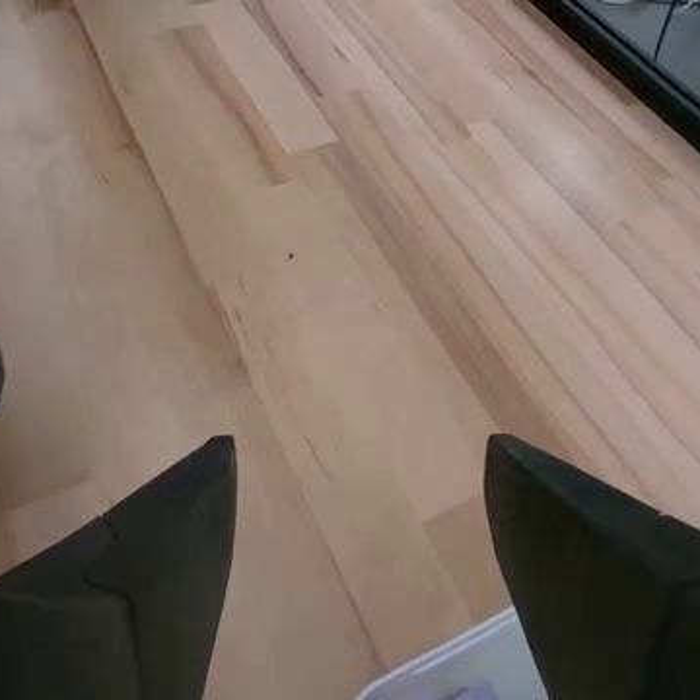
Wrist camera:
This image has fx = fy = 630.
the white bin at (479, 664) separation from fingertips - 16.7 centimeters
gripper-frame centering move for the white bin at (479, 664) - right 5.3 centimeters; down 13.5 centimeters
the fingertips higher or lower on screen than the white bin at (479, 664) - higher
